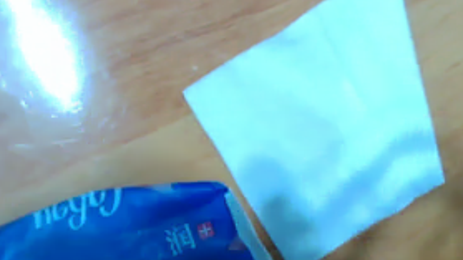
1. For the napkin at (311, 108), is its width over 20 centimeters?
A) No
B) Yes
A
